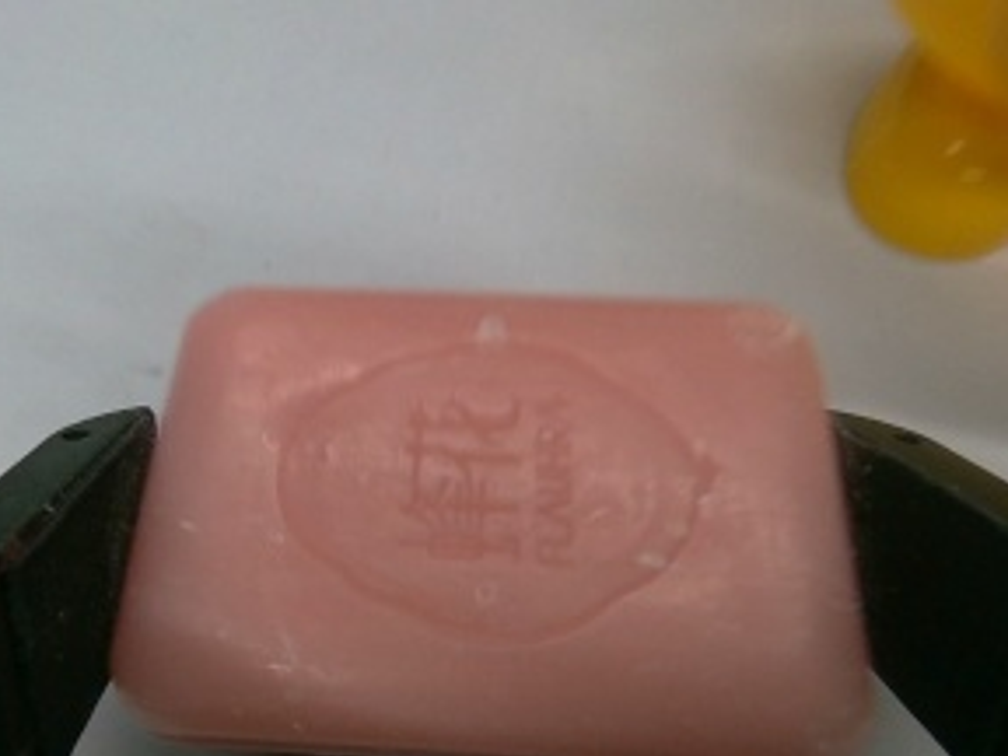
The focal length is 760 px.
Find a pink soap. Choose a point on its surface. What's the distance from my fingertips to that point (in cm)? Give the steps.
Where the fingertips would meet: at (472, 463), depth ≈ 11.2 cm
Pink soap: at (491, 561), depth ≈ 7.1 cm
Ahead = object depth - fingertip depth = 7.1 - 11.2 = -4.1 cm
Right of the fingertips ≈ -0.1 cm
Down from the fingertips ≈ 0.7 cm
Straight-line distance = sqrt(ahead^2 + right^2 + down^2) = sqrt((-4.1)^2 + (-0.1)^2 + 0.7^2) = 4.2 cm
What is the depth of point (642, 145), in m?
0.135
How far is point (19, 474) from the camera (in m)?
0.076
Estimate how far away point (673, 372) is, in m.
0.078
